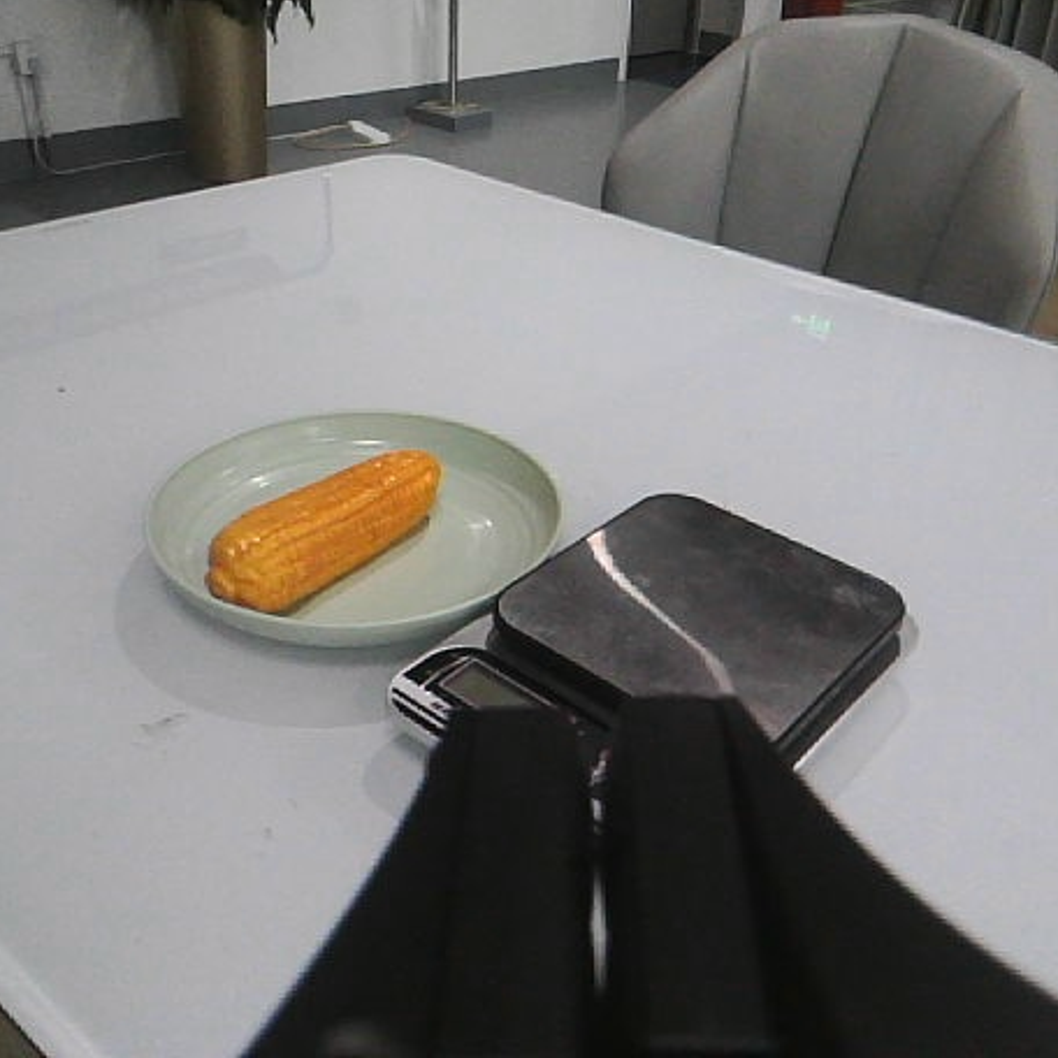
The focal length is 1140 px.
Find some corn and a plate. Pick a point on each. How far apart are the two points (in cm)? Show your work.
Corn: pixel (300, 541), depth ≈ 50.3 cm
Plate: pixel (495, 513), depth ≈ 59.1 cm
Offset across the image ≈ 8.0 cm
Depth offset = 59.1 - 50.3 = 8.8 cm
Distance = sqrt(offset across the image^2 + depth offset^2) = sqrt(8.0^2 + 8.8^2) = 11.9 cm
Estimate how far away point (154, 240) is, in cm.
94.4
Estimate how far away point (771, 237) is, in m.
1.28
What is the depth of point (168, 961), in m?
0.37
